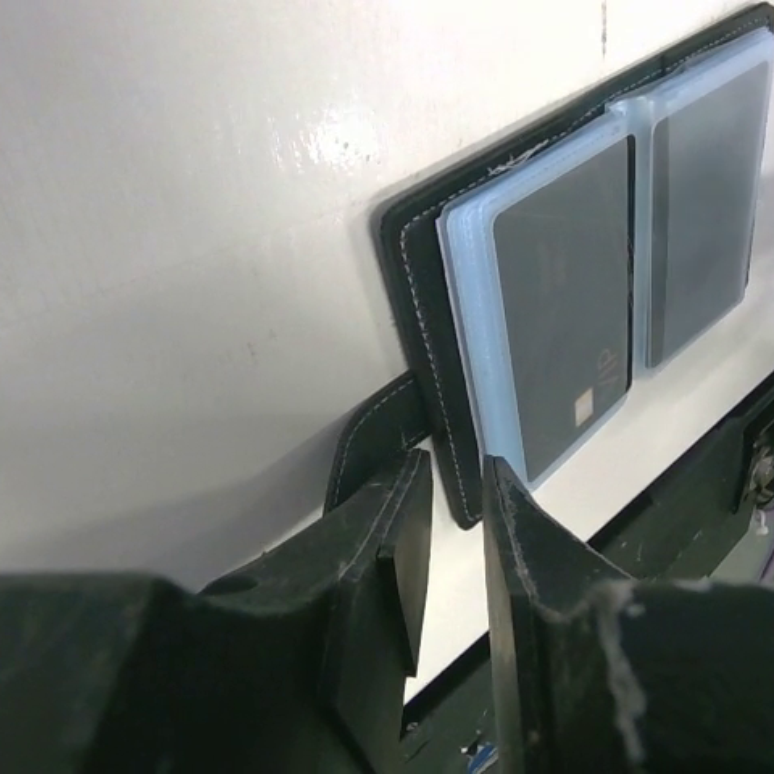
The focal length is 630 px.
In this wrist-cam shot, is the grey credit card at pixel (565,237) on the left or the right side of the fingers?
right

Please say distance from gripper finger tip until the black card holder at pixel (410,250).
5.1 cm

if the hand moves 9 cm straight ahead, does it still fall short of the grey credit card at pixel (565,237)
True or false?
false

